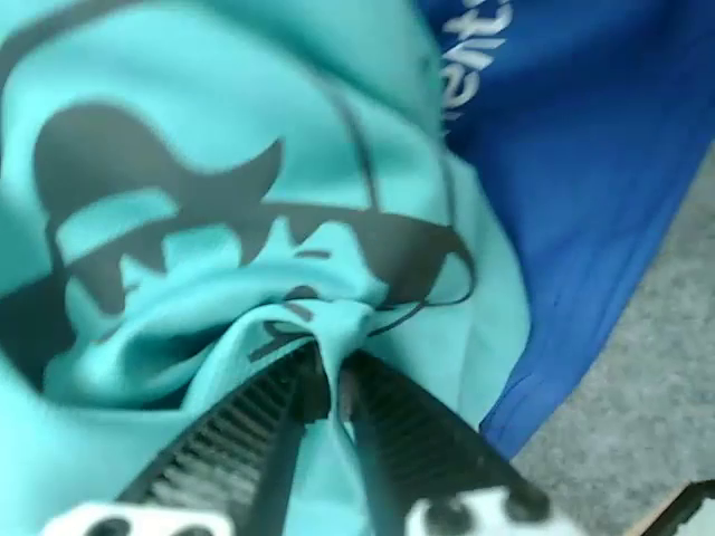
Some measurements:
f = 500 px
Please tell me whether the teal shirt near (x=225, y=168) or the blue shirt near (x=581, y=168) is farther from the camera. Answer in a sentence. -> The blue shirt is farther.
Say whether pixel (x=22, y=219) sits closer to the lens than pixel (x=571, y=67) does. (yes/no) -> Yes.
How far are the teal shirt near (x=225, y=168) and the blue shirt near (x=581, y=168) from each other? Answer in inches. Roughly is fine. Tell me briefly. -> Somewhere around 5 in.
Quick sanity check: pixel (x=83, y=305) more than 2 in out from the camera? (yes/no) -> Yes.
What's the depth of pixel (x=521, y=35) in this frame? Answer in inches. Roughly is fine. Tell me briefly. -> 6 in from the camera.
